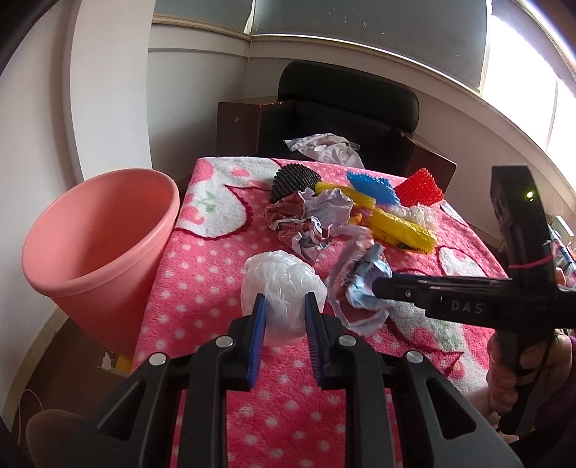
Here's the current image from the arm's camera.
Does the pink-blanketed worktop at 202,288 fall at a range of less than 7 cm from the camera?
no

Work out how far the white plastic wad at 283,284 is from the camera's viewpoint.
12.6 cm

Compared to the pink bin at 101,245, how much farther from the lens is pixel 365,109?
70.8 cm

